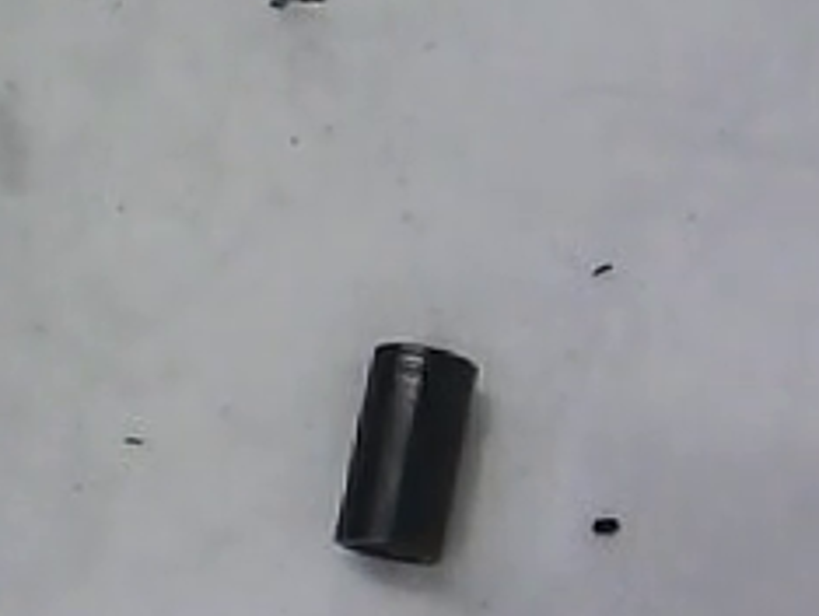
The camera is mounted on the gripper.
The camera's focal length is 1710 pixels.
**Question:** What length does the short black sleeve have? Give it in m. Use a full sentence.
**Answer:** In the real world, the longest dimension of the short black sleeve is about 0.035 m.

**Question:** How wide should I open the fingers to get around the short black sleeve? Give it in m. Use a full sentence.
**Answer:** For the short black sleeve, the width is 0.018 m.

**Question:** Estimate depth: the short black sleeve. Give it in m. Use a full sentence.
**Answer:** The short black sleeve is at a depth of 0.280 m.

